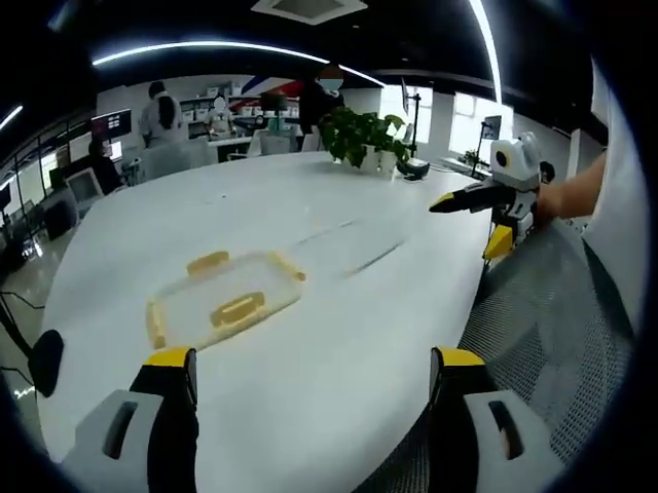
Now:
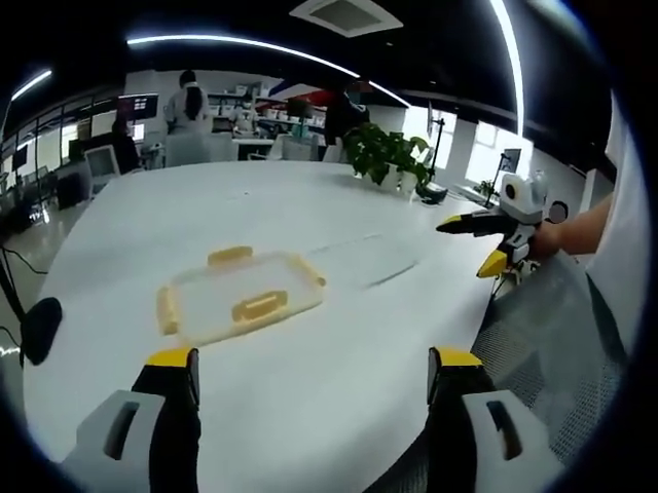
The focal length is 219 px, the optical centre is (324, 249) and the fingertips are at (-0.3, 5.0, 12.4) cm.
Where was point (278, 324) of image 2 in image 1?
[260, 323]
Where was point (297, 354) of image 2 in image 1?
[280, 353]
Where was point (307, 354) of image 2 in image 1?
[291, 351]
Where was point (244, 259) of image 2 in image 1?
[222, 264]
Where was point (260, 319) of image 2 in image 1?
[241, 322]
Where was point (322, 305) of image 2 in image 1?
[301, 300]
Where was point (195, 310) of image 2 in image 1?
[180, 321]
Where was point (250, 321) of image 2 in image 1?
[231, 325]
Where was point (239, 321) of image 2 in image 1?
[219, 327]
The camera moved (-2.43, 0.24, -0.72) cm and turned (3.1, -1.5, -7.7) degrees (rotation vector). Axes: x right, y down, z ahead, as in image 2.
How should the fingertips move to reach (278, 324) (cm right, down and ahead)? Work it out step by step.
In image 1: (260, 323)
Lens distortion: too large to triangulate
Estimated depth ≈ 21.7 cm
Right of the camera ≈ -4.9 cm
Down from the camera ≈ 7.9 cm
Offset = (right, down, depth) - fingertips = (-4.9, 7.9, 21.7) - (-0.3, 5.0, 12.4) = (-4.6, 2.9, 9.3) cm
Would the fingertips close on that exact spot? no
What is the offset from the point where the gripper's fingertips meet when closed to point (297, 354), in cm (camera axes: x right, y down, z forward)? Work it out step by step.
In image 1: (280, 353)
Lens distortion: too large to triangulate
Estimated depth ≈ 18.8 cm
Right of the camera ≈ -2.5 cm
Down from the camera ≈ 10.0 cm
Offset = (right, down, depth) - fingertips = (-2.5, 10.0, 18.8) - (-0.3, 5.0, 12.4) = (-2.2, 5.0, 6.4) cm
Would the fingertips close on that exact spot? no
